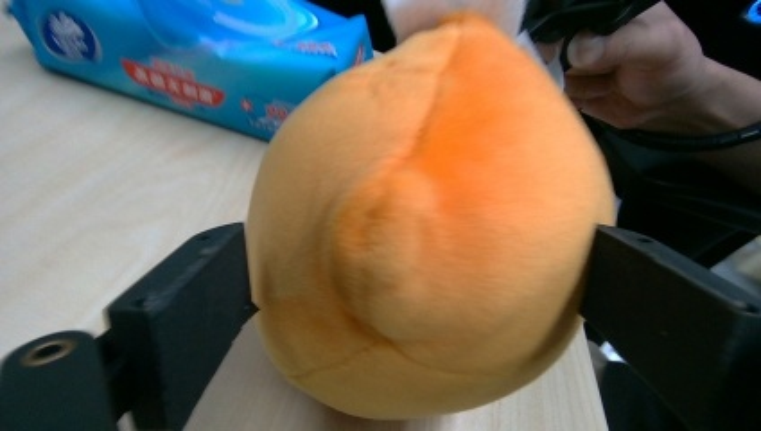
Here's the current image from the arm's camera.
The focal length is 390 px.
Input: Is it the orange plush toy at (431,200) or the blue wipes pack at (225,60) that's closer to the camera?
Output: The orange plush toy
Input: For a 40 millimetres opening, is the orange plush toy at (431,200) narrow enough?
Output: No
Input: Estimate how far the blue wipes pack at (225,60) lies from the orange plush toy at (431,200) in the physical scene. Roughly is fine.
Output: Roughly 0.19 metres
